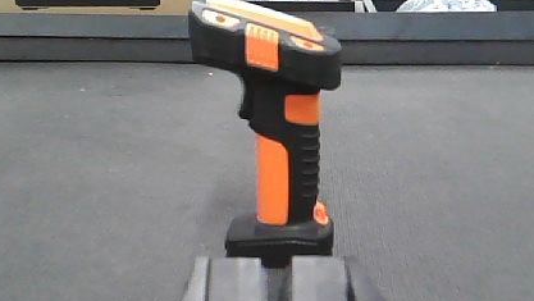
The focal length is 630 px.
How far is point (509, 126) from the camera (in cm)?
72.4
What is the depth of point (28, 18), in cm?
103.0
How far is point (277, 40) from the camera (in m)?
0.389
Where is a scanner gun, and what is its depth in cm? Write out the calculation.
Pixel: (275, 122)
Opposite edges: (265, 8), (265, 254)
Size in pixels = 254 - 8 = 246 px
Physical size ≈ 16.7 cm
Distance = focal length · physical size / size in pixels = 630 · 16.7 / 246 = 42.8 cm
